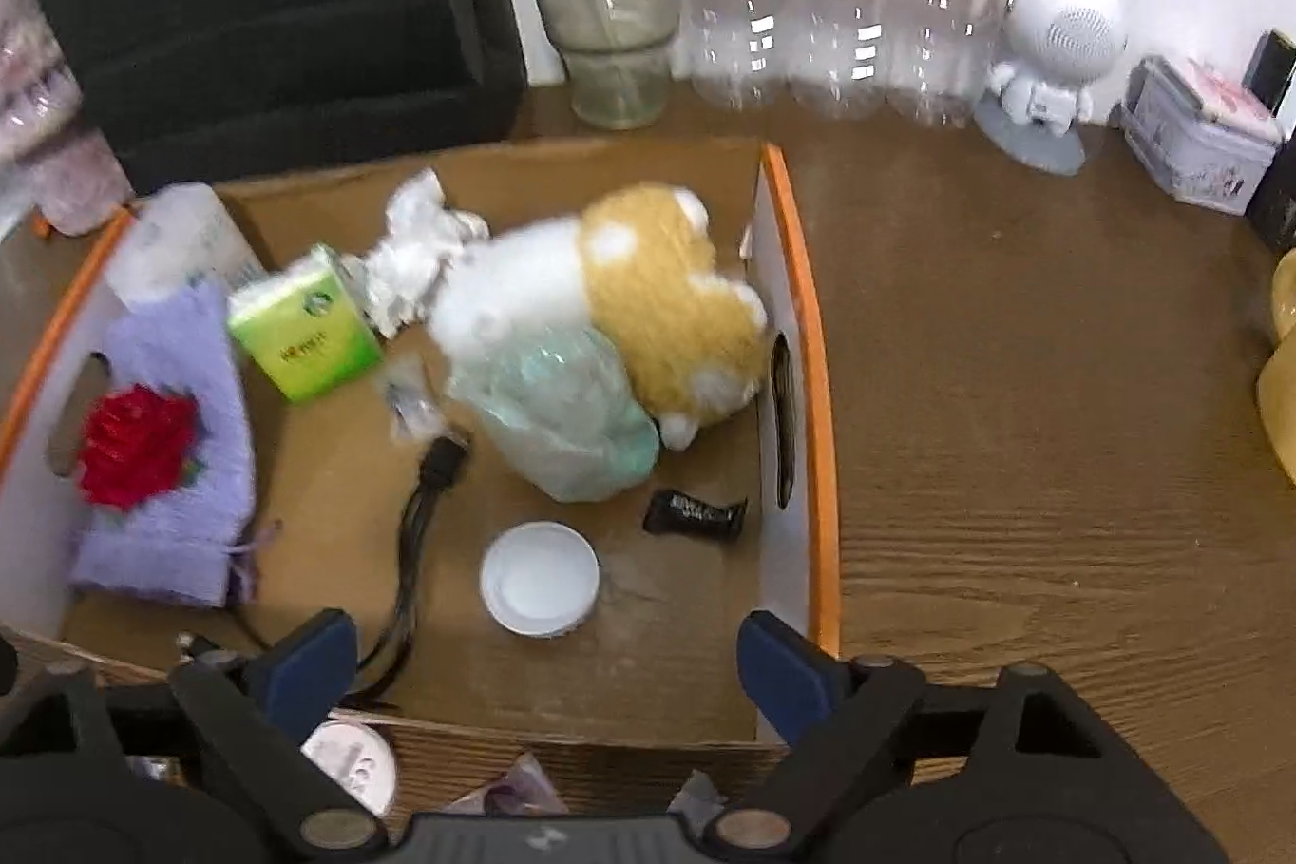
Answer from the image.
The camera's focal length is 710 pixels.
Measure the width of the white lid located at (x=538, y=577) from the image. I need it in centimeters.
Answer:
Maybe 4.1 cm.
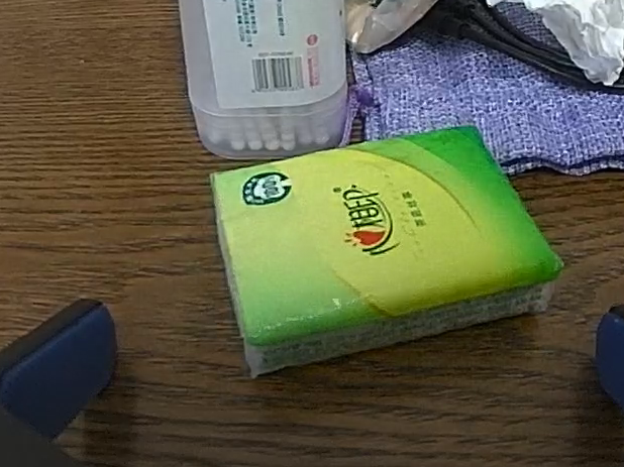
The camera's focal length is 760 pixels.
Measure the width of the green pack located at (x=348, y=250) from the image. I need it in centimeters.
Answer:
Maybe 6.2 cm.
